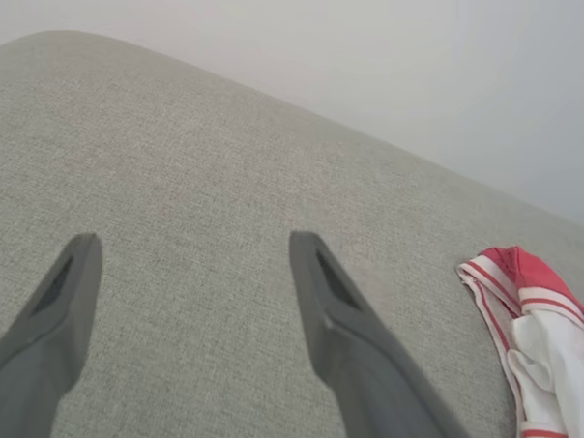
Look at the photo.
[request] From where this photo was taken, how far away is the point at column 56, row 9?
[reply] 62.1 cm
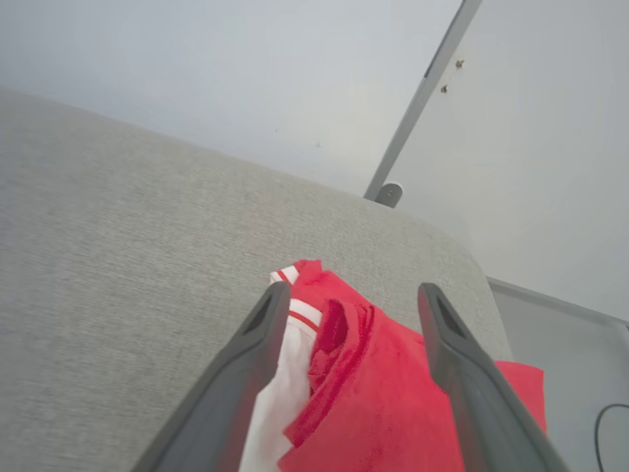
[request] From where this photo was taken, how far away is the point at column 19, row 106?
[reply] 31.9 cm
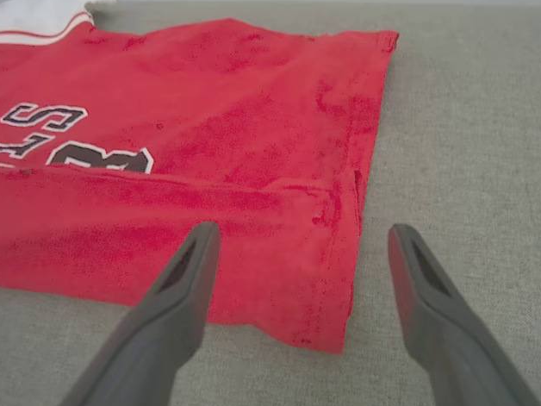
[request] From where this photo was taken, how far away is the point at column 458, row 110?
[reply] 28.0 cm
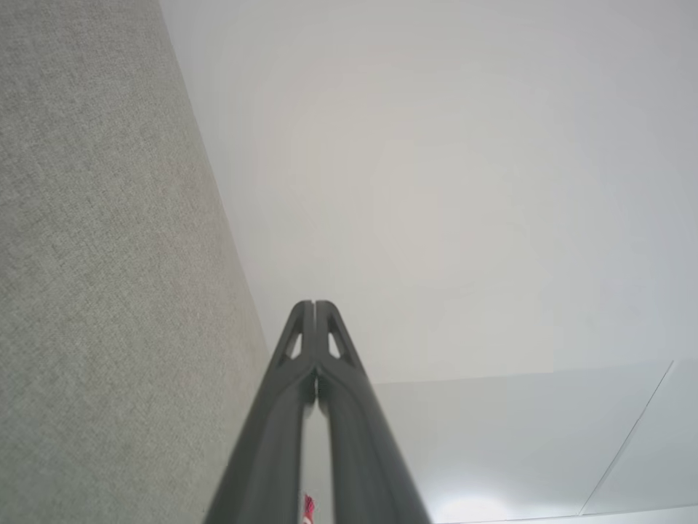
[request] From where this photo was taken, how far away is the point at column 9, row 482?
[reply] 12.8 cm
